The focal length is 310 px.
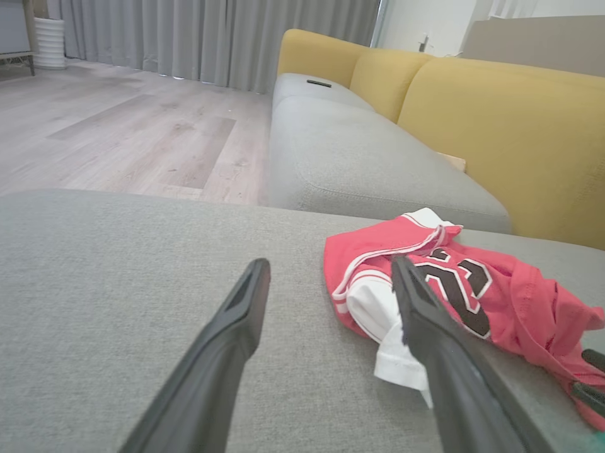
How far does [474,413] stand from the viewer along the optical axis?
5.2cm

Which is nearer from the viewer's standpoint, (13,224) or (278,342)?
(278,342)

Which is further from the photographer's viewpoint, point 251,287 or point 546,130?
point 546,130

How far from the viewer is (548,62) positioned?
107.4 centimetres

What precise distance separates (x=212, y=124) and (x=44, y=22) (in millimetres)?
1624

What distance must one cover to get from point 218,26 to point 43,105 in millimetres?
2021

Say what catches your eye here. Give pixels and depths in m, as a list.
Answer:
- jersey [491,296]: 0.237 m

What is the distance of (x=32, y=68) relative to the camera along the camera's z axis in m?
2.31

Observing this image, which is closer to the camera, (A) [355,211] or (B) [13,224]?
(B) [13,224]

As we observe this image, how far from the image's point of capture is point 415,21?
226.3cm

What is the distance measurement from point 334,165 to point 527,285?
51.2cm

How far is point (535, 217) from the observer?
27.43 inches

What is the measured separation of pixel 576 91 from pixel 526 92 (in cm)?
14.6

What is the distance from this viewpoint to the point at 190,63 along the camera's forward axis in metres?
3.32

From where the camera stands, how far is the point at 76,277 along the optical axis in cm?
25.1

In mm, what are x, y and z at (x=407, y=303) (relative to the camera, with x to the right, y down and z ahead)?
(29, 21, 83)

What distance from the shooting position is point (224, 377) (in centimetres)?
6.8

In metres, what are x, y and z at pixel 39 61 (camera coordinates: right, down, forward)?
(-2.033, -1.277, 2.497)
